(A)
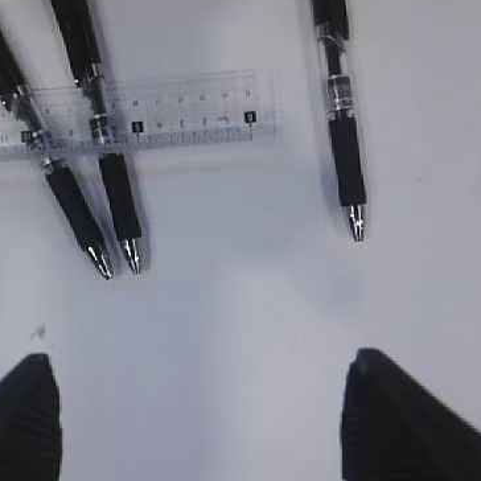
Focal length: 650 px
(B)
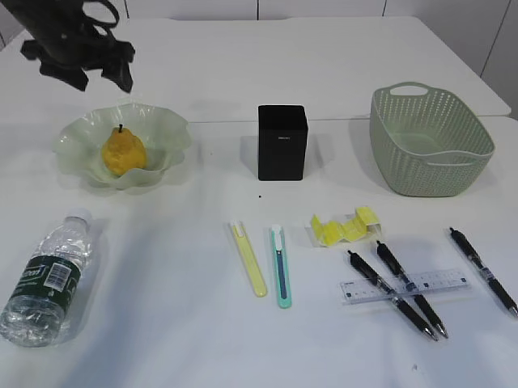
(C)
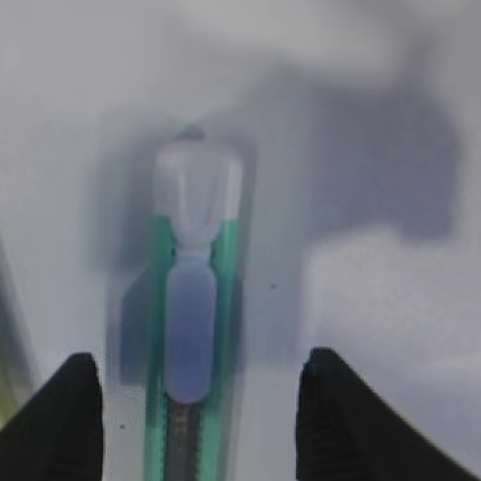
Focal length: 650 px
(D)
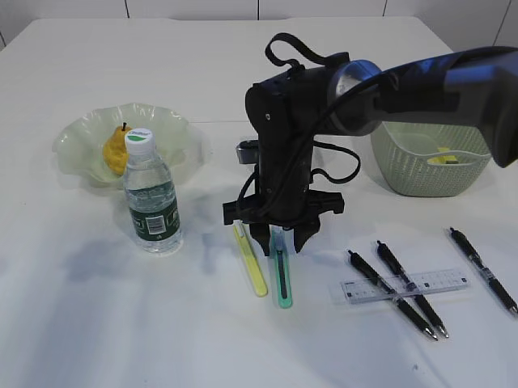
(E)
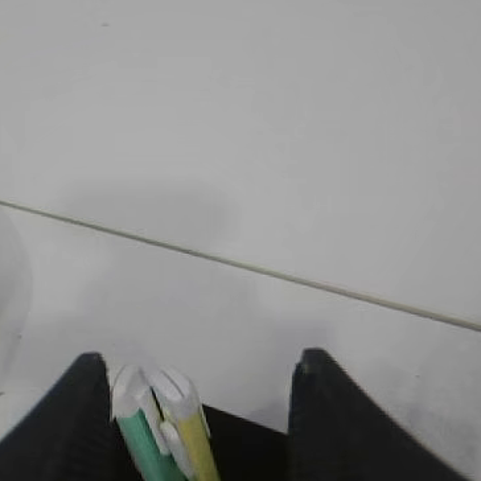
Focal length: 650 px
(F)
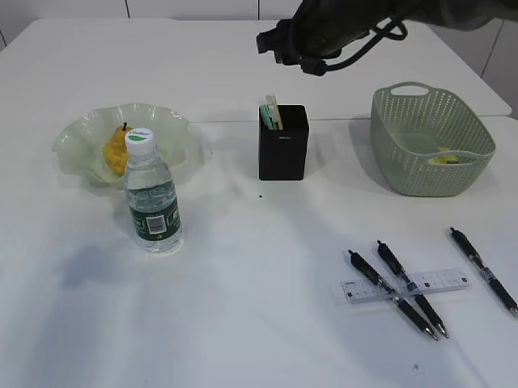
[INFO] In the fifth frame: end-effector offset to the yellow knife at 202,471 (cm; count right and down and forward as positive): [0.3, 8.8, 6.4]
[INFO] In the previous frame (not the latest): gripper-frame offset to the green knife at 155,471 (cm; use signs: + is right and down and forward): [-1.3, 8.6, 6.3]
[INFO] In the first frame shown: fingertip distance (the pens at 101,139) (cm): 18.7
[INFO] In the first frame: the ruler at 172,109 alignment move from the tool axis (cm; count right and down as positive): [-0.7, -0.4]
